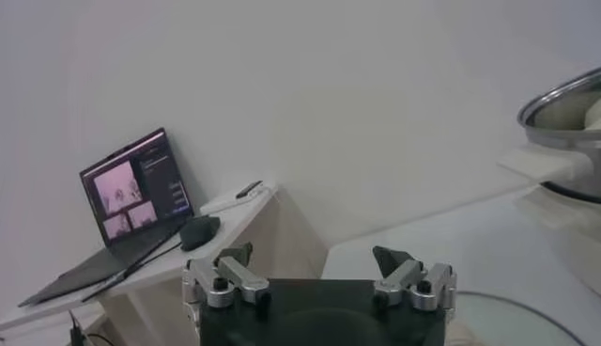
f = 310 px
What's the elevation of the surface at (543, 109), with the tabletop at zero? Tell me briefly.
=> It's 208 millimeters up.
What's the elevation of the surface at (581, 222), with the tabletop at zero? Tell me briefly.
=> It's 130 millimeters up.
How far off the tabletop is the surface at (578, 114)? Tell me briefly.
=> It's 179 millimeters up.
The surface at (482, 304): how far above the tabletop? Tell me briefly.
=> It's 0 millimeters up.
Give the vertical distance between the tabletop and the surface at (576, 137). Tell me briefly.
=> Its height is 217 millimeters.
